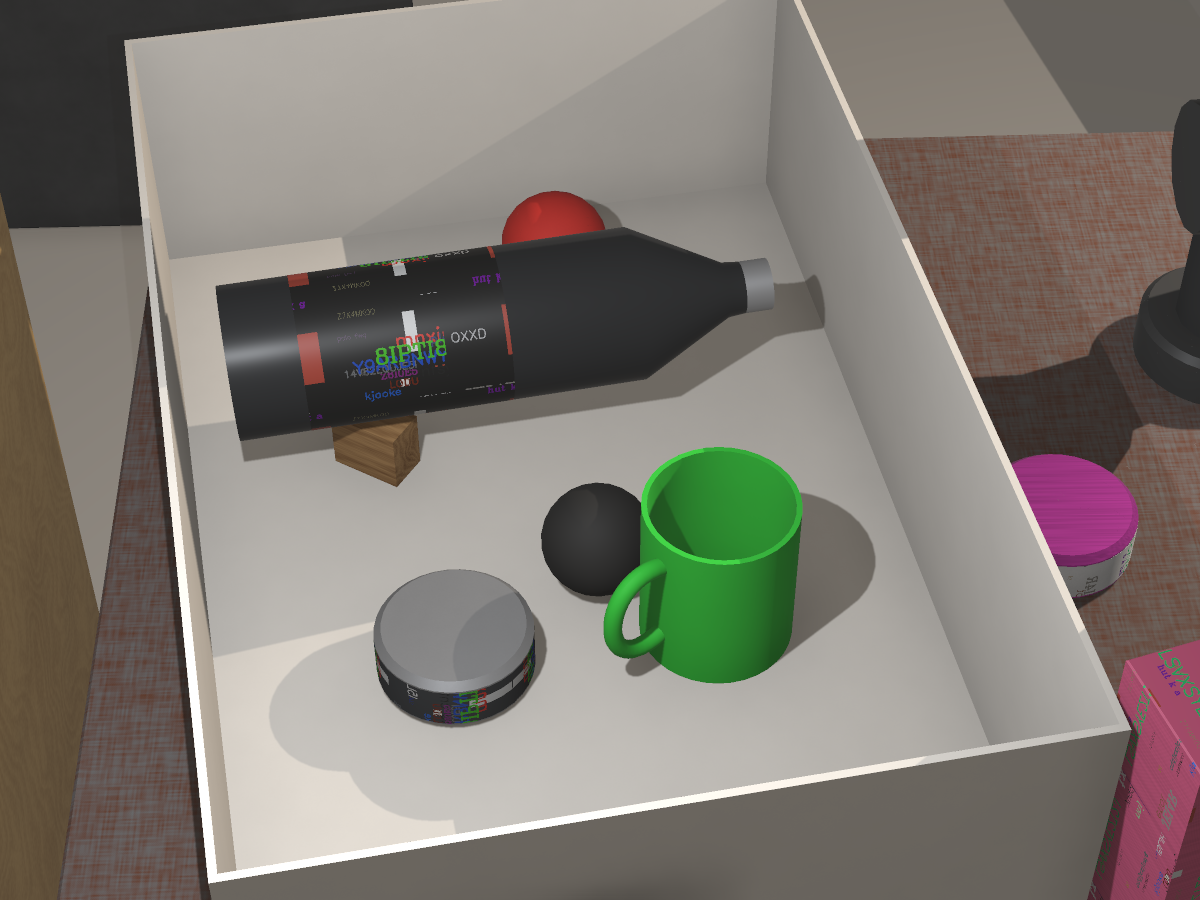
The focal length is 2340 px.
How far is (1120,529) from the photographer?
1.283 metres

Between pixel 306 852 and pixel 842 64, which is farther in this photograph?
pixel 842 64

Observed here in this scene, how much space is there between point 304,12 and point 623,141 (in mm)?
1148

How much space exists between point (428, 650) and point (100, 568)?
1241 mm

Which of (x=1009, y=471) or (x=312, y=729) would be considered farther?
(x=312, y=729)

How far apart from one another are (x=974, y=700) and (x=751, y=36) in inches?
18.16

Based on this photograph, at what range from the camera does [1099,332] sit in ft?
4.746

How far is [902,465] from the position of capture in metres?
1.310

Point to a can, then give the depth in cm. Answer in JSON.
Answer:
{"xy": [454, 646], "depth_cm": 122.1}

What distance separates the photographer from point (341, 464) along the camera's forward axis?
53.66 inches

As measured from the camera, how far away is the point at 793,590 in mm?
1236

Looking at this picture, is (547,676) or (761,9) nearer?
(547,676)

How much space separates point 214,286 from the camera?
1473 millimetres

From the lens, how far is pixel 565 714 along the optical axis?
1.234 meters

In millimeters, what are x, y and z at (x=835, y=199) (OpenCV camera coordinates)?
(138, -147, 1372)

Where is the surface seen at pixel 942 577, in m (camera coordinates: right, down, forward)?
(0.185, 0.069, 1.262)

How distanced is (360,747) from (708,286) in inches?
12.82

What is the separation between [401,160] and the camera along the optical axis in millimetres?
1472

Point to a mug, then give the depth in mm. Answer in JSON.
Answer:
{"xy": [709, 597], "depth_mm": 1199}
